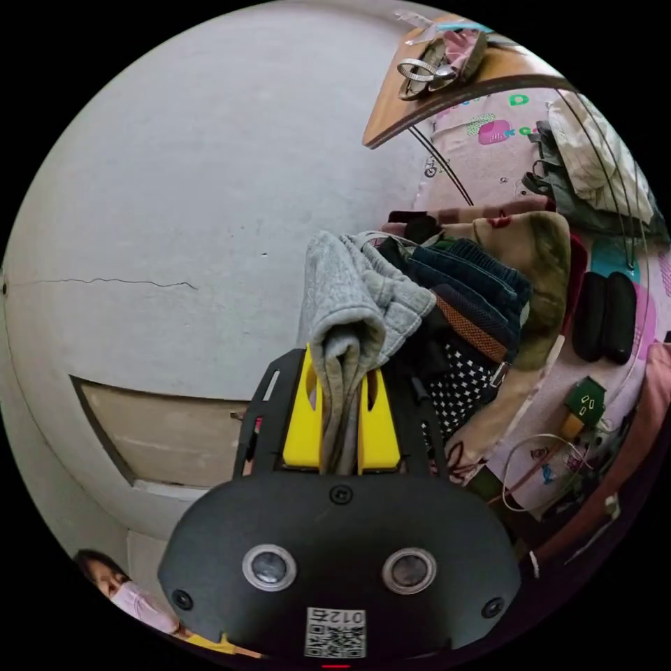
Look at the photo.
please estimate depth for the spot at (224, 296)
Answer in cm. 58.0
Is the distance from the camera to the spot at (491, 407) smaller than the distance from the camera to the spot at (242, 308)? Return a boolean. true
What is the depth value of the spot at (189, 379) (cm)? 64.5
Guess how far the spot at (249, 301) is from the lens. Answer in cm. 62.0
Please tell me the depth of the spot at (224, 307) as seen from the camera. Answer in cm. 59.5
Compute the depth of the spot at (250, 351) in camera coordinates. Answer in cm. 69.9
